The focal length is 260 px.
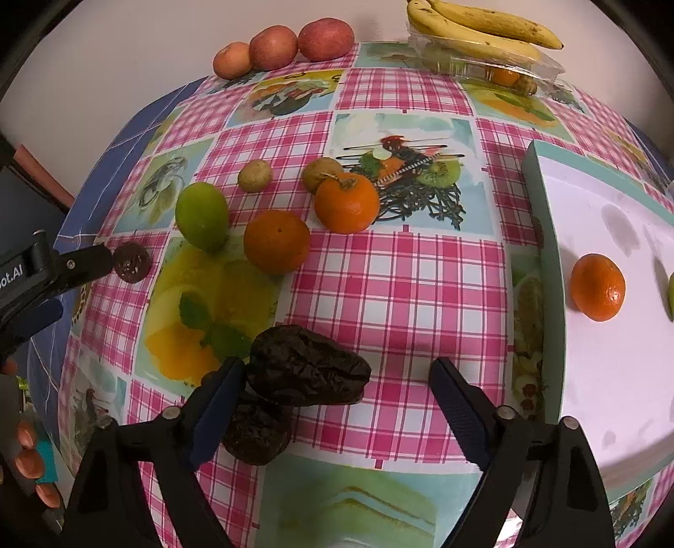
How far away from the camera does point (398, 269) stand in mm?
137

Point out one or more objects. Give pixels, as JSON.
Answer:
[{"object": "white tray", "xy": [611, 379]}, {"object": "green fruit", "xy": [670, 295]}]

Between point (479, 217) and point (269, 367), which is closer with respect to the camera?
point (269, 367)

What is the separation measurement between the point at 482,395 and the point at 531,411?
0.203ft

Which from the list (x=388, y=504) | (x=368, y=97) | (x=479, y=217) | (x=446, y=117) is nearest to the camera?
(x=388, y=504)

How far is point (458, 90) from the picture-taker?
18.0 centimetres

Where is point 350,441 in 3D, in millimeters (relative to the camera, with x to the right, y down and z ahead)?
(7, 74, 111)

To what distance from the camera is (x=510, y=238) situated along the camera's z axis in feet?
0.424

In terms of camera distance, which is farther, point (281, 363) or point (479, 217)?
point (479, 217)

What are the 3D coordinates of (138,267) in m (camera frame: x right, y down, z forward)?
(-0.152, -0.017, 0.156)

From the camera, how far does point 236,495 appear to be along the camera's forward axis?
107mm

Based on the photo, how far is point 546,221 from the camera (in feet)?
0.343

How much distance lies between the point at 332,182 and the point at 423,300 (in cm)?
7.7

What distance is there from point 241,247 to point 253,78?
304 millimetres

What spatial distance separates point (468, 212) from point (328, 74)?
0.781 ft

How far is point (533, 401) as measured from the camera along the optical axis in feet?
0.322

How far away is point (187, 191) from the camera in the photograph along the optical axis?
0.146 metres

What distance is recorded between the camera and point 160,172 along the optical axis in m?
0.222
